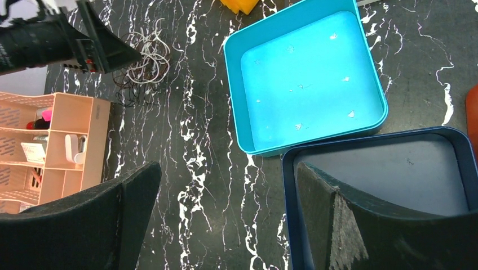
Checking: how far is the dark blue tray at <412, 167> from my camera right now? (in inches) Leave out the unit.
11.1
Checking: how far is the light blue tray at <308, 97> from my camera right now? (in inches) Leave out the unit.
13.9
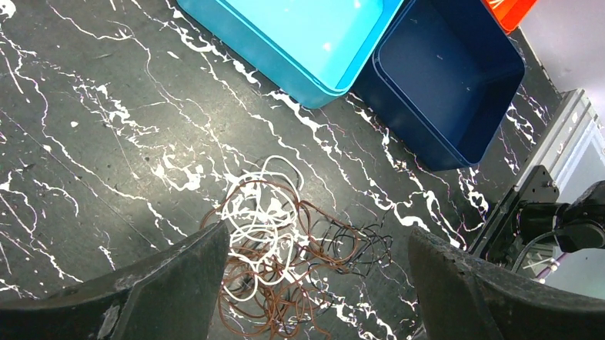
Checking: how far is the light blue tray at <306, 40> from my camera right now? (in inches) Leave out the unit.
14.2
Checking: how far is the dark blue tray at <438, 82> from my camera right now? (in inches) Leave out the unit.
17.5
